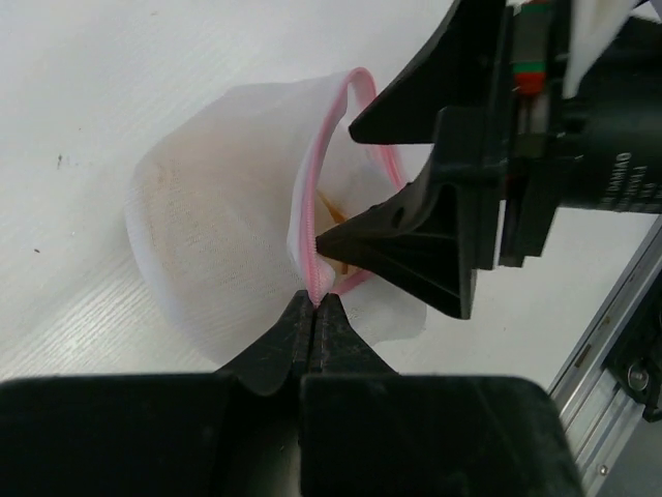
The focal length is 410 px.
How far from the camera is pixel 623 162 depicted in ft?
0.386

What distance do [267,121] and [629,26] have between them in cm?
22.2

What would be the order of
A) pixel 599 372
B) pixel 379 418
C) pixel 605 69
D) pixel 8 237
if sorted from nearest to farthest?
1. pixel 379 418
2. pixel 605 69
3. pixel 8 237
4. pixel 599 372

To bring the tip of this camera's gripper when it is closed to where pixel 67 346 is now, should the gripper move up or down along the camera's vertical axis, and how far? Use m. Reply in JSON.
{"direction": "down", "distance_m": 0.041}

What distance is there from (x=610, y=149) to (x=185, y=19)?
0.283m

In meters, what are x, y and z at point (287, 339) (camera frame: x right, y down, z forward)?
(-0.011, 0.020, 0.096)

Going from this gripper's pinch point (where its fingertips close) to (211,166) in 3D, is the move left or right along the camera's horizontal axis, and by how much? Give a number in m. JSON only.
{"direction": "left", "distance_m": 0.078}

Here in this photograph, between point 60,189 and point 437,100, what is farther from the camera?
point 60,189

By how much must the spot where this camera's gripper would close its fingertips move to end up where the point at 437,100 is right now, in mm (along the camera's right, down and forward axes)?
(55, -89, 43)

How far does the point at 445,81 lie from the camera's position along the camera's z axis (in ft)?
0.594

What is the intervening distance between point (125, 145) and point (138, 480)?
283 mm

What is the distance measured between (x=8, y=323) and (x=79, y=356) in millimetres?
43

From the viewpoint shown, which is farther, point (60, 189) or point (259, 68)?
point (259, 68)

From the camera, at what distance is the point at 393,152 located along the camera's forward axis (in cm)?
32.3

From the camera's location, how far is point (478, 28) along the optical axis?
15.7cm

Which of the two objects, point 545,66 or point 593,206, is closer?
point 545,66

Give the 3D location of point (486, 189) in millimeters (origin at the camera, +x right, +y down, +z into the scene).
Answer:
(35, -15, 91)

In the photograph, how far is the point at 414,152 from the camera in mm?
340

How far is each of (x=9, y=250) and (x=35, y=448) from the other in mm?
275

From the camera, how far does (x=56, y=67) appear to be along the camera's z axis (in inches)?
10.02

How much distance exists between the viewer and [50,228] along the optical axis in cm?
25.0

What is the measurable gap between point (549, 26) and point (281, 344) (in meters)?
0.104

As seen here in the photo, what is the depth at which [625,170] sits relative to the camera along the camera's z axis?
0.119m

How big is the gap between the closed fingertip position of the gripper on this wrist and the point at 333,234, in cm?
4.4

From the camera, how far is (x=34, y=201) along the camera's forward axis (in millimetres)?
248

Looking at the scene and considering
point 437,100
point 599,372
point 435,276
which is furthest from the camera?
point 599,372

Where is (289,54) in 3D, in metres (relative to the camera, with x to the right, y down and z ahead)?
(-0.034, -0.153, 0.308)
